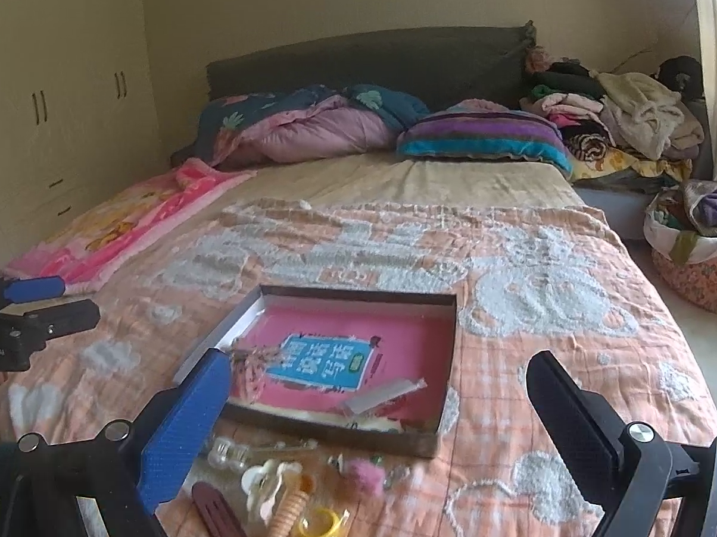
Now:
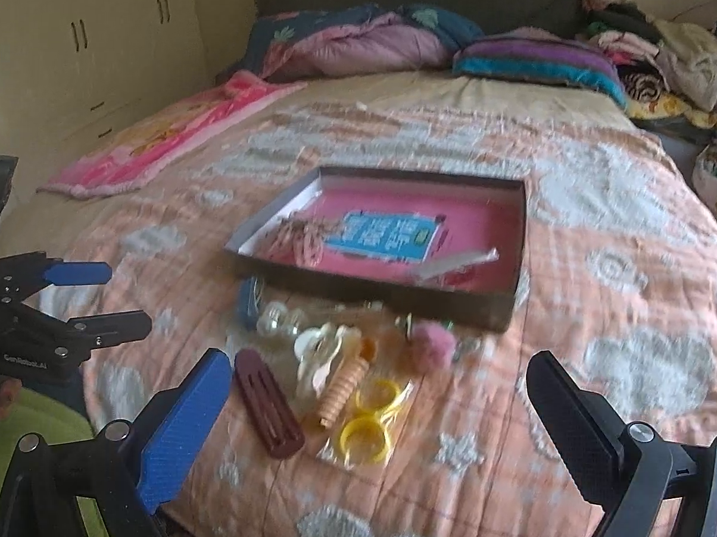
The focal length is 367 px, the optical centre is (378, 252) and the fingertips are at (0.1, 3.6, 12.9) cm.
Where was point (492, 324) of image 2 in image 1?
[420, 454]
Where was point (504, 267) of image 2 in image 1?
[432, 395]
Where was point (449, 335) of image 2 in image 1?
[378, 470]
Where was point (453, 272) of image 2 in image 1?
[383, 404]
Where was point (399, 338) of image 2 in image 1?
[334, 473]
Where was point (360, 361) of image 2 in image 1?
[300, 494]
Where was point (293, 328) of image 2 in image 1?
[240, 463]
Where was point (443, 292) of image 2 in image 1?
[372, 430]
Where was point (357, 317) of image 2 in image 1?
[295, 455]
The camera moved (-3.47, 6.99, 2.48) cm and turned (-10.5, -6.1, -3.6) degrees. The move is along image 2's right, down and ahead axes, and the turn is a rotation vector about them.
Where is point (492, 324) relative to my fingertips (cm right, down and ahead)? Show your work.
Match in image 1: (420, 454)
Lens distortion: too large to triangulate
Depth ≈ 29.8 cm
Right of the camera ≈ 9.7 cm
Down from the camera ≈ 6.2 cm
Offset = (right, down, depth) - fingertips = (9.7, 6.2, 29.8) - (0.1, 3.6, 12.9) = (9.6, 2.6, 16.9) cm
Between the fingers? no
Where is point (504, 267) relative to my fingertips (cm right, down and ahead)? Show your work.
Match in image 1: (432, 395)
Lens distortion: too large to triangulate
Depth ≈ 35.8 cm
Right of the camera ≈ 12.8 cm
Down from the camera ≈ 1.5 cm
Offset = (right, down, depth) - fingertips = (12.8, 1.5, 35.8) - (0.1, 3.6, 12.9) = (12.7, -2.1, 22.9) cm
Between the fingers? no
